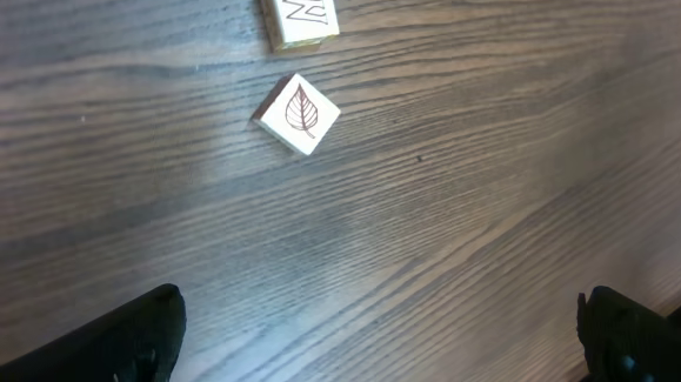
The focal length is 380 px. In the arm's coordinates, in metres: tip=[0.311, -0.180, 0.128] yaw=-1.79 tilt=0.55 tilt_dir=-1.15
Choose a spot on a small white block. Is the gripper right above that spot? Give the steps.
Small white block: pixel (296, 115)
Going straight down, the gripper lands at: (269, 199)
Gap right in the image ≈ 0.009 m
Gap up in the image ≈ 0.047 m
Image right, in the arm's axes = (cos(yaw), sin(yaw)) = (cos(-1.79), sin(-1.79)) = (-0.217, -0.976)
Image up, in the arm's axes = (-sin(yaw), cos(yaw)) = (0.976, -0.217)
Move = gap right × image right + gap up × image up = 0.009 × (-0.217, -0.976) + 0.047 × (0.976, -0.217) = (0.044, -0.019) m
Goal = tip + move = (0.311, -0.180) + (0.044, -0.019) = (0.355, -0.199) m
Distance to move = √(0.044² + (-0.019)²) = 0.048 m
Lined up (within 0.02 m)? 0.048 ≥ 0.02, so no
